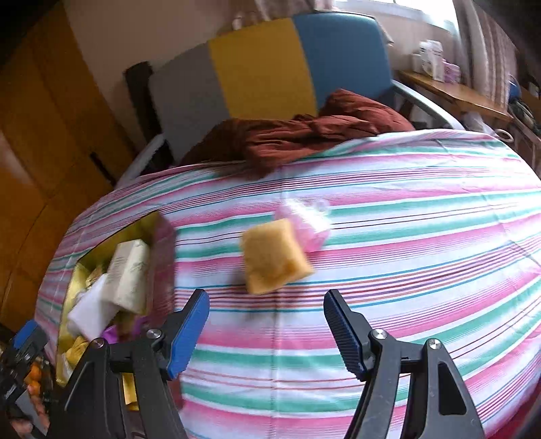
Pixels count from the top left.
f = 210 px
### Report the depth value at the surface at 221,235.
28.7 centimeters

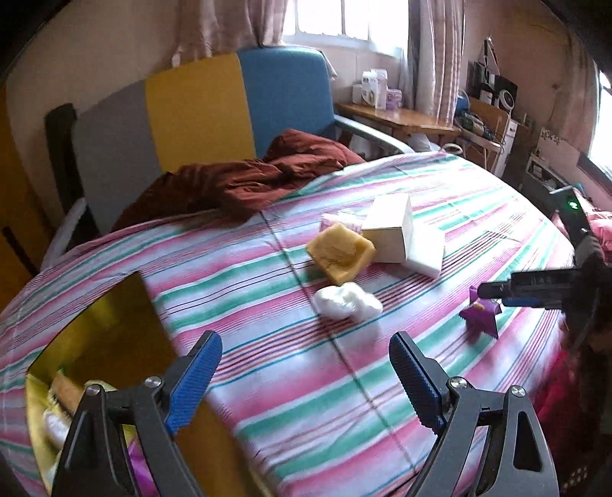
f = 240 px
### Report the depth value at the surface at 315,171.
41.5 centimeters

